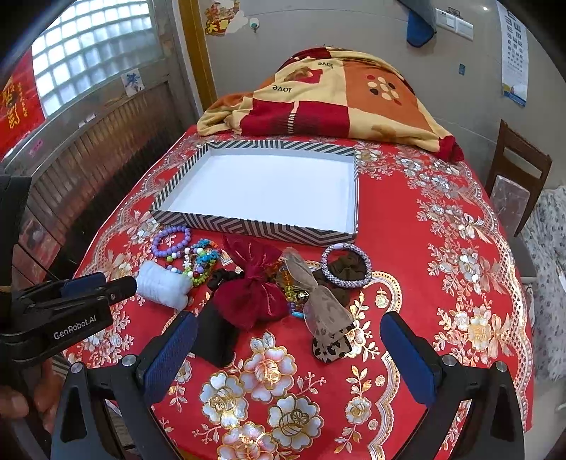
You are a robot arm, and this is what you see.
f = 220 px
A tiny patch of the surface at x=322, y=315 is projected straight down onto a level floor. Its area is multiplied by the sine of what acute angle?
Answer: 70 deg
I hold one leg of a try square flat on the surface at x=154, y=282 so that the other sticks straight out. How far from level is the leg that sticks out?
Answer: 77 deg
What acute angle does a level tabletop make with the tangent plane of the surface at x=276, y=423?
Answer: 0 deg
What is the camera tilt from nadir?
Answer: 41 deg
